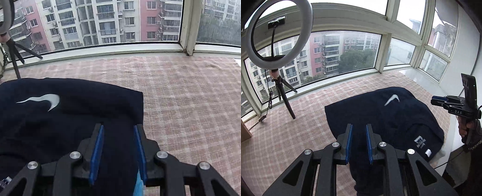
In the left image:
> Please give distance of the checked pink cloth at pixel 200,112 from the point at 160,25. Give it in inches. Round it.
approximately 14in
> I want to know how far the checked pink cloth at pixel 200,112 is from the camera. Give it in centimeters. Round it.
approximately 32cm
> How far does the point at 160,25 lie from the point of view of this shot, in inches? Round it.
approximately 19in
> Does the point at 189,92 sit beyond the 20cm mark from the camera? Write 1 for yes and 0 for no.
1
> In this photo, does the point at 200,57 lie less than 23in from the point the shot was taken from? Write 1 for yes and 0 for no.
1
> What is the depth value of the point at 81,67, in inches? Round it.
approximately 18in
